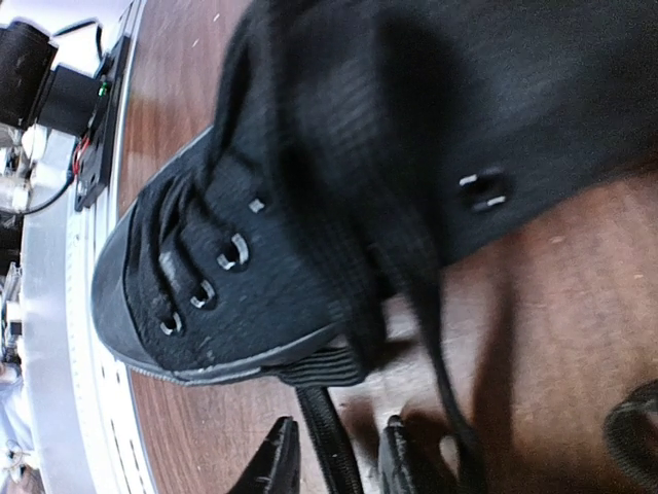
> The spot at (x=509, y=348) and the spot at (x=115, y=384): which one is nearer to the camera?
the spot at (x=509, y=348)
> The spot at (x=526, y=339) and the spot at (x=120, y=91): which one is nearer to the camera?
the spot at (x=526, y=339)
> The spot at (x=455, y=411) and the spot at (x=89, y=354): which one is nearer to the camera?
the spot at (x=455, y=411)
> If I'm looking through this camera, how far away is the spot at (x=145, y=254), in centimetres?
roughly 9.1 cm
